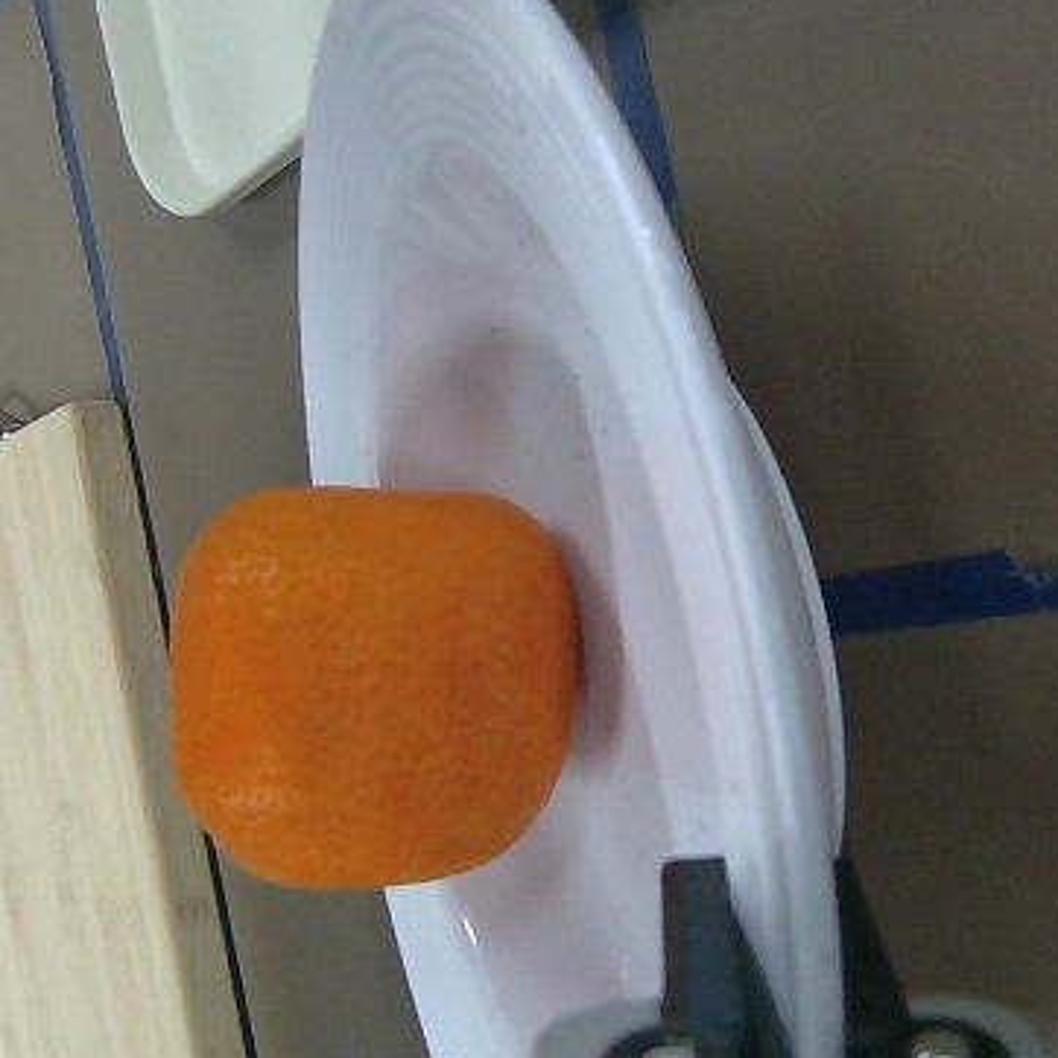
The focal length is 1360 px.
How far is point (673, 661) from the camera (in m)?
0.20
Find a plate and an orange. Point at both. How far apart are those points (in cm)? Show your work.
Plate: at (510, 337), depth ≈ 22.2 cm
Orange: at (372, 638), depth ≈ 20.8 cm
Difference across the image ≈ 5.1 cm
Depth difference = 22.2 - 20.8 = 1.4 cm
Straight-line distance = √(difference across the image² + depth difference²) = √(5.1² + 1.4²) = 5.3 cm
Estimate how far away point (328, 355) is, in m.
0.26
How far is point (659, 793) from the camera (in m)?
0.20
